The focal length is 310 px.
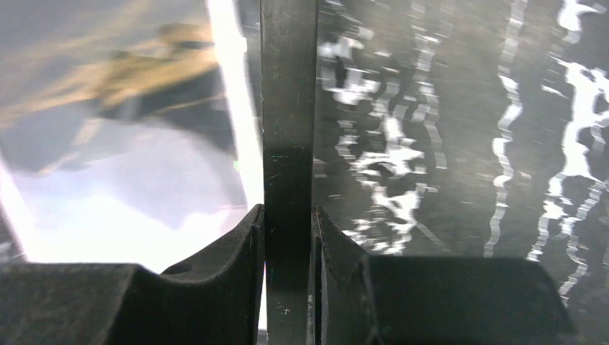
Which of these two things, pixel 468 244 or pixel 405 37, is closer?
pixel 405 37

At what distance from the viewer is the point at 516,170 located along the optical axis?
0.187 metres

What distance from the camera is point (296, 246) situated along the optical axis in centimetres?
13.5

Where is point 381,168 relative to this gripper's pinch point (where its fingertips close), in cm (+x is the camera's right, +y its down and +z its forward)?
(5.9, -2.2, 6.0)

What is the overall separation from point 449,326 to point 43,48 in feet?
1.093

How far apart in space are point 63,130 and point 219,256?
0.273 m

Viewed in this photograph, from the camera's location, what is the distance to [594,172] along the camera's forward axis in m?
0.176

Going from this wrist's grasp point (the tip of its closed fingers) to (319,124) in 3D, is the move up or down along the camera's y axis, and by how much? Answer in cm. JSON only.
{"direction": "up", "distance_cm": 5.2}

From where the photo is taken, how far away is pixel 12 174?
308mm

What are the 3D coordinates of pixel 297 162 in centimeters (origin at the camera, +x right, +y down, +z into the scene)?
(-0.3, -0.5, 12.3)

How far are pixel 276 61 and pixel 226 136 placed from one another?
0.418 feet

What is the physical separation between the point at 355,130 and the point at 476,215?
9.7 centimetres

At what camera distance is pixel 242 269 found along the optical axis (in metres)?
0.083

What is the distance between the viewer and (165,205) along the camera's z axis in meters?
0.266

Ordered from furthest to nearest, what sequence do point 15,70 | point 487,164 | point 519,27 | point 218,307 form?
point 15,70 → point 487,164 → point 519,27 → point 218,307

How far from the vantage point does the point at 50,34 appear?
0.241 meters

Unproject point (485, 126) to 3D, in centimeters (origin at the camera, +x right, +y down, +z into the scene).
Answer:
(10.8, -3.0, 18.4)

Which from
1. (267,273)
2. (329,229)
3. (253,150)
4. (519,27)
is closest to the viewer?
(329,229)

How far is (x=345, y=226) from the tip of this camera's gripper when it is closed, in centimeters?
9.2

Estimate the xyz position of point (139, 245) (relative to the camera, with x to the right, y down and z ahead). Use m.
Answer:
(-0.156, 0.066, 0.291)

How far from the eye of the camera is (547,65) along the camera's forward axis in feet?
0.546

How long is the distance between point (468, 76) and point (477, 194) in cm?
7.4

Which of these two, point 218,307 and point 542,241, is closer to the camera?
point 218,307

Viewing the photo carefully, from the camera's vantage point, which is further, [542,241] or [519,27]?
[542,241]

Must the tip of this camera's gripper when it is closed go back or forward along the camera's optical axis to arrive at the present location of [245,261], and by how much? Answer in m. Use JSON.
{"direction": "back", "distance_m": 0.061}

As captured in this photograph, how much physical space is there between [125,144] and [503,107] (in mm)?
275

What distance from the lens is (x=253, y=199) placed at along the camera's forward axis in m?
0.240
